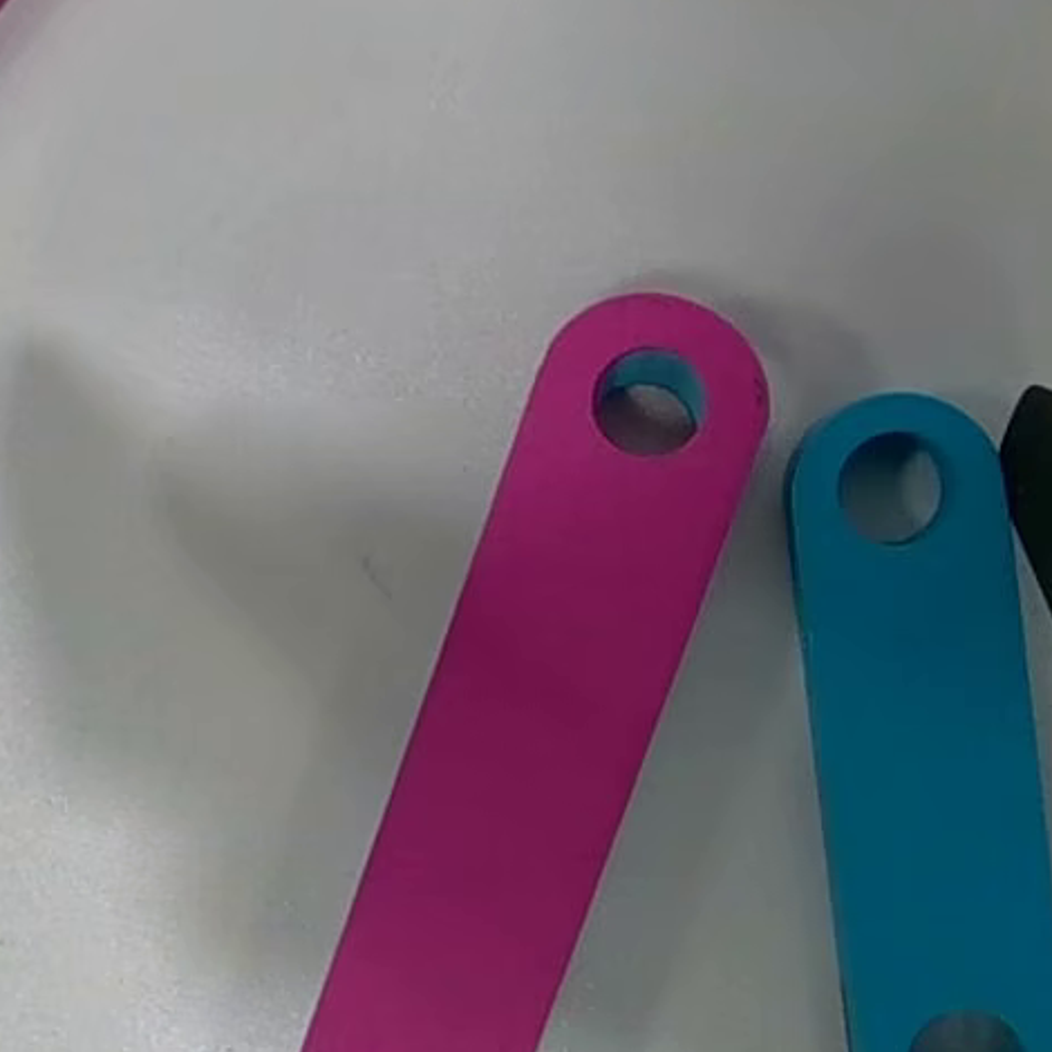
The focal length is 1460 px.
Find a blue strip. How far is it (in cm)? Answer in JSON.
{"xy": [912, 627], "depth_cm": 12.7}
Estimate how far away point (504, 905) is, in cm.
12.9
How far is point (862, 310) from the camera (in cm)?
13.3
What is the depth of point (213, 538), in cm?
14.5
